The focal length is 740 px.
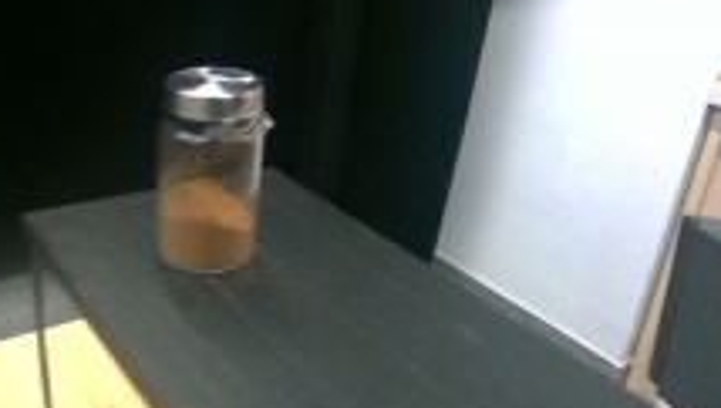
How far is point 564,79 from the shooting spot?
1.79 metres

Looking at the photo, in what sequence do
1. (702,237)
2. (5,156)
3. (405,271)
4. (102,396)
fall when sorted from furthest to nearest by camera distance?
(5,156) > (102,396) > (405,271) > (702,237)

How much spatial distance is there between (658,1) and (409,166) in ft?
2.03

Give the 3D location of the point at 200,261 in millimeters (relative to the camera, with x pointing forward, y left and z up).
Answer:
(392, 88, -31)

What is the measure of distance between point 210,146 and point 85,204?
0.12 metres

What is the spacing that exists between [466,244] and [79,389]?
4.969ft

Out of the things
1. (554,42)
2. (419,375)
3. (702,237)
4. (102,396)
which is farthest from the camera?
(554,42)

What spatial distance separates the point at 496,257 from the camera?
2.03 meters

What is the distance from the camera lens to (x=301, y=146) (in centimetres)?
170.8

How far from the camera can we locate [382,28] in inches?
67.58

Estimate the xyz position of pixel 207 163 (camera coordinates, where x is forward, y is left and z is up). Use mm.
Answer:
(379, 81, 21)

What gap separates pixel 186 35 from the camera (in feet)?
4.73

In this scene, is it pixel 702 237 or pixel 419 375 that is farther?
pixel 419 375

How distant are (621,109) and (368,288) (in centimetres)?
144.7

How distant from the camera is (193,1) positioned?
1.43m

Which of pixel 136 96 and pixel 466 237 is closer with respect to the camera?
pixel 136 96

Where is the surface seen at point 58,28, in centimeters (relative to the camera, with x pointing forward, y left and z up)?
(125.7, 54.7, 31.9)

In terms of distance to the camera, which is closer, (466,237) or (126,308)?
(126,308)

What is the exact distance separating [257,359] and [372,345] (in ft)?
0.18

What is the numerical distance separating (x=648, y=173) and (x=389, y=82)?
1.942ft

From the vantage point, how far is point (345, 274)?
1.358 feet

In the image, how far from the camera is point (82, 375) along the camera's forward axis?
27.46 inches

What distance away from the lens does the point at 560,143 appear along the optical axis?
1830mm
